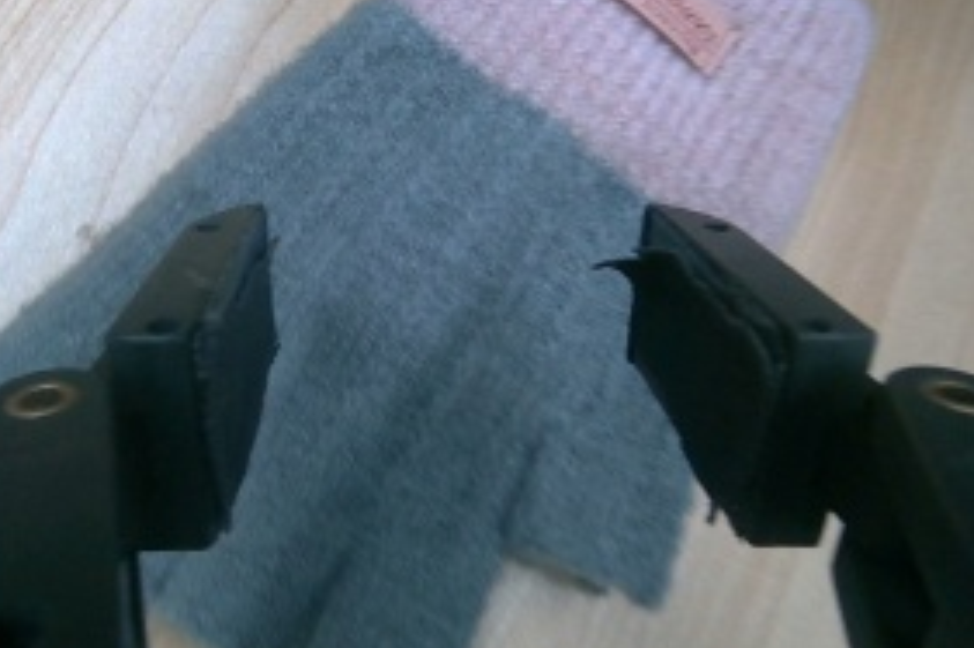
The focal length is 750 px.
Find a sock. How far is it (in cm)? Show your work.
Position in the image: (452, 150)
Endpoints: (284, 73), (685, 500)
Size in pixels = √((685 − 284)² + (500 − 73)²) = 586 px
Actual size ≈ 11.1 cm
Distance = focal length × actual size / size in pixels = 750 × 11.1 / 586 = 14.2 cm
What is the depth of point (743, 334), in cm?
7.6
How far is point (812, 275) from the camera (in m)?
0.160
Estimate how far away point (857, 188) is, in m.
0.167
